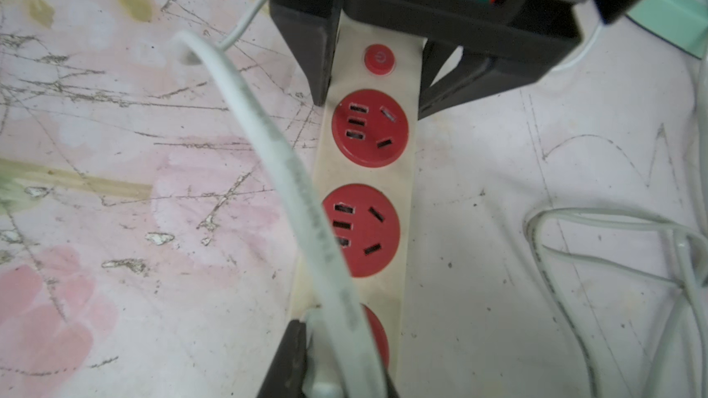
Q: I'm curious how wide the small round red switch near column 380, row 58 is.
A: 0.6 in
Q: distance camera the small round red switch near column 380, row 58
A: 5.4 in
